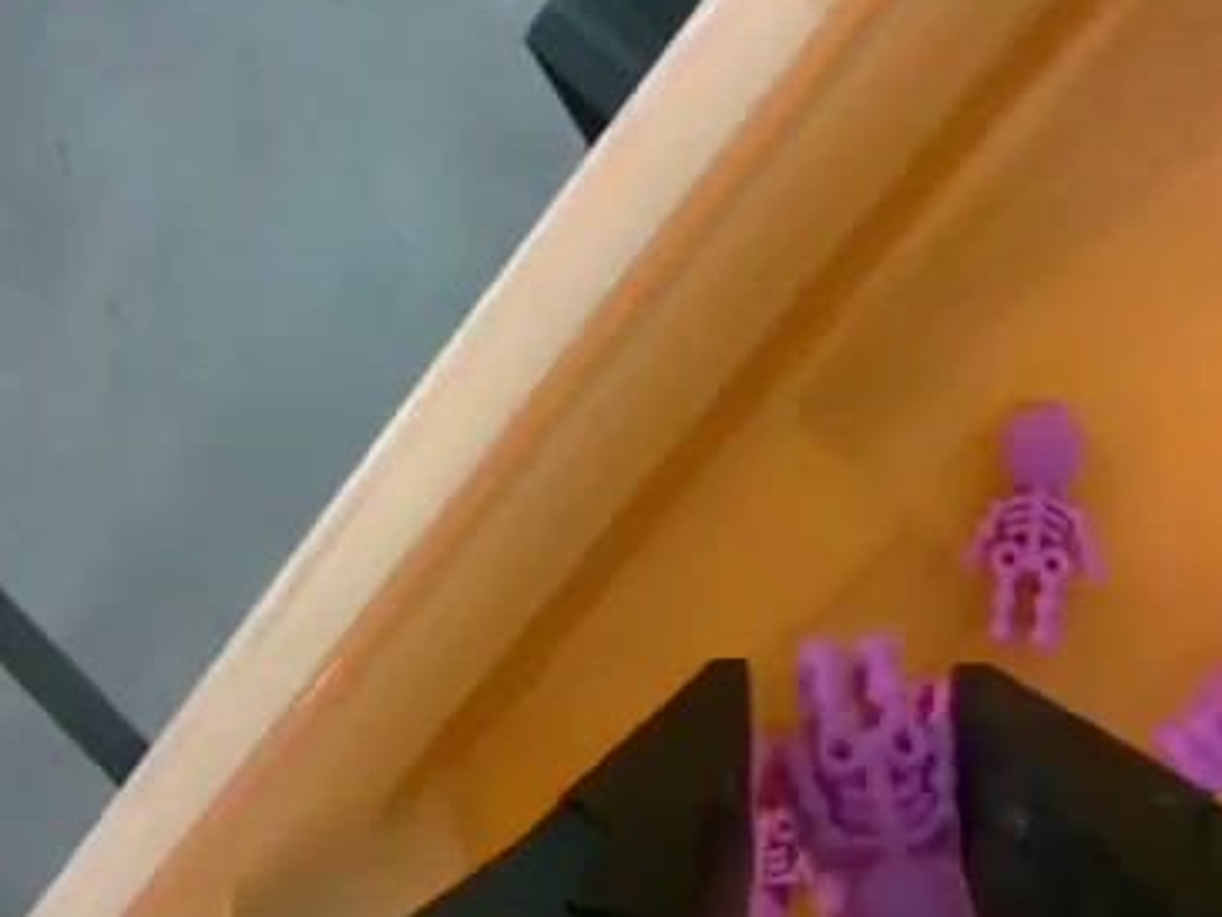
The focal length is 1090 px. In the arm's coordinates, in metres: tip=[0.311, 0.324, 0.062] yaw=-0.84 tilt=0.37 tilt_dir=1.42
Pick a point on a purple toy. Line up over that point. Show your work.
Purple toy: pixel (1032, 542)
Going straight down, the gripper lands at: (916, 621)
Error right in the image: about 0.017 m
Error up in the image: about 0.013 m
Image right, in the arm's axes = (cos(yaw), sin(yaw)) = (cos(-0.84), sin(-0.84)) = (0.667, -0.745)
Image up, in the arm's axes = (-sin(yaw), cos(yaw)) = (0.745, 0.667)
Move = error right * image right + error up * image up = 0.017 * (0.667, -0.745) + 0.013 * (0.745, 0.667) = (0.021, -0.004) m
Goal = tip + move = (0.311, 0.324) + (0.021, -0.004) = (0.332, 0.320) m
Distance to move = sqrt(0.021^2 + (-0.004)^2) = 0.021 m
Lined up already (within 0.02 m)? 0.021 >= 0.02, so no
